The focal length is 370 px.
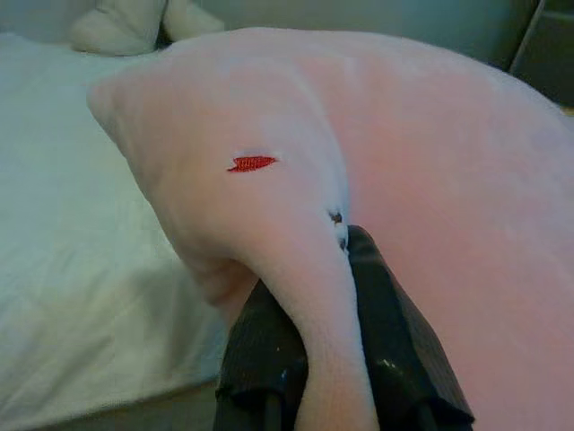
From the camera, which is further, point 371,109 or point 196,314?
point 196,314

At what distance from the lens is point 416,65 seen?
0.172m

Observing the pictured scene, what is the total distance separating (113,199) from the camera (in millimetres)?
556

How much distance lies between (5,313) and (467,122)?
0.480 m

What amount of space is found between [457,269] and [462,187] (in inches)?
1.46

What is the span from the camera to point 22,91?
871 millimetres

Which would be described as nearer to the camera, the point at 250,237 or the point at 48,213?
the point at 250,237

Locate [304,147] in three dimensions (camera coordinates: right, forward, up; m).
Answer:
(0.004, 0.098, 0.018)

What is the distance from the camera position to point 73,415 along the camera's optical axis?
0.381m

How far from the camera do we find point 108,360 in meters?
0.393

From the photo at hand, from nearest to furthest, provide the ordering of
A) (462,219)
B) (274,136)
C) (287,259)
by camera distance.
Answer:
(287,259), (274,136), (462,219)

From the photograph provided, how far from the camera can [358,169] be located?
12.5cm

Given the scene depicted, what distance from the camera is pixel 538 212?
132mm

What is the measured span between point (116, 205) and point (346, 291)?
0.556m

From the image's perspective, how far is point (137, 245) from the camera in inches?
19.05

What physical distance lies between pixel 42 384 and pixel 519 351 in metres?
0.448

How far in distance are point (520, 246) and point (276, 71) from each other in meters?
0.109

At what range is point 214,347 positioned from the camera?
417 millimetres

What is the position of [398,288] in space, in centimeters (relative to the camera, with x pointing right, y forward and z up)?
(2.0, 6.7, -1.4)

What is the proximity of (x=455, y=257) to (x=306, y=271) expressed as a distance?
0.225ft

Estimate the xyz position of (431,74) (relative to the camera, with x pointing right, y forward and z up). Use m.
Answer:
(0.066, 0.169, 0.065)

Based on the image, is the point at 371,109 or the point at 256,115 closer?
the point at 256,115

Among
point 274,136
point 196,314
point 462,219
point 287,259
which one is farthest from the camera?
point 196,314
